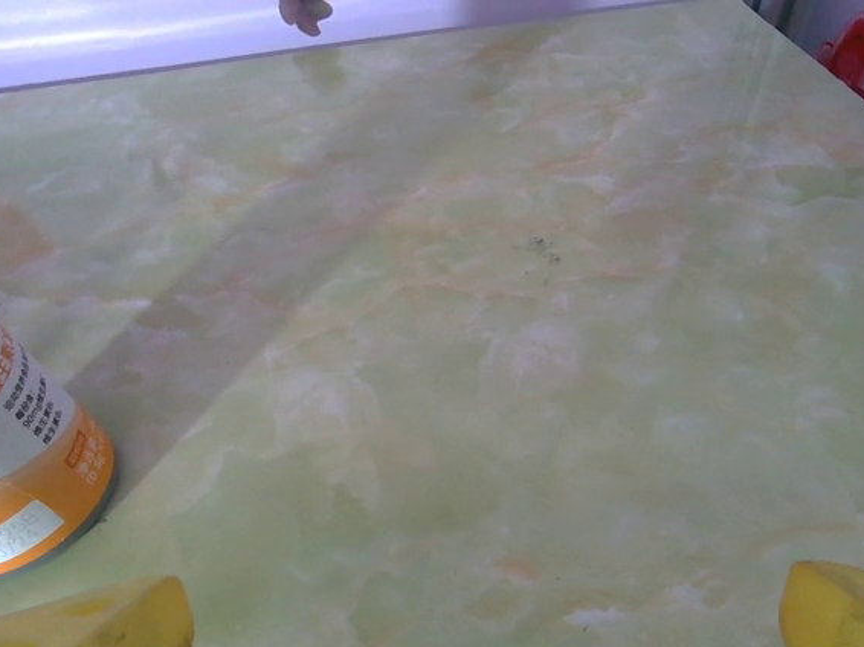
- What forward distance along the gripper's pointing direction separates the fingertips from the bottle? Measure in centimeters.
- About 5.8 centimetres along the axis.
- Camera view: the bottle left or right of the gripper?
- The bottle? left.
